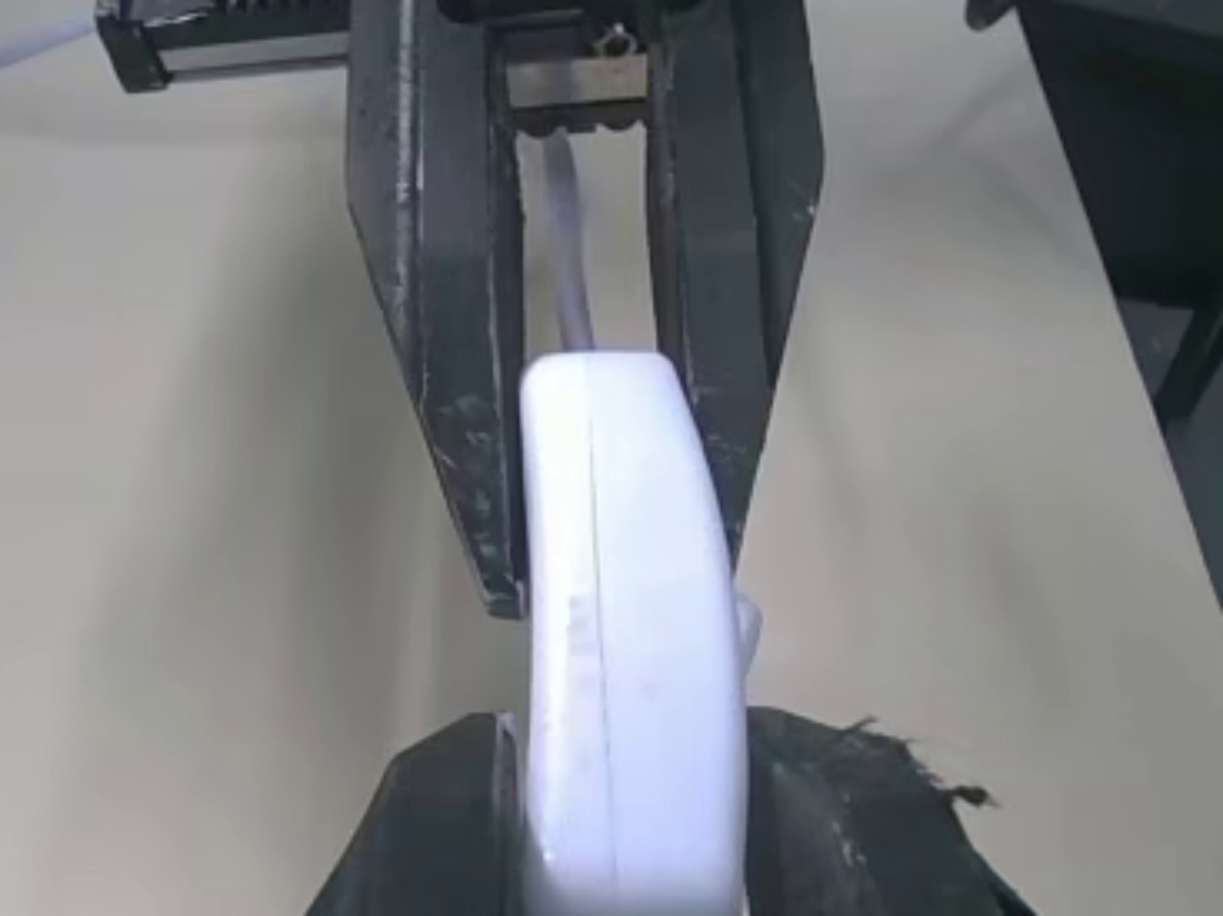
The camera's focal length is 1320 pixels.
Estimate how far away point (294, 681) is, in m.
0.22
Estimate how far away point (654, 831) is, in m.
0.08
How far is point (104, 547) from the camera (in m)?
0.24
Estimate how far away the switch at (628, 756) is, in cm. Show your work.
Real span ≈ 1.4 cm
Edge pixels: (523, 757), (743, 756)
Apparent span = √((743 − 523)² + (757 − 756)²) = 220 px
Distance = focal length × real span / apparent span = 1320 × 1.4 / 220 = 8.4 cm
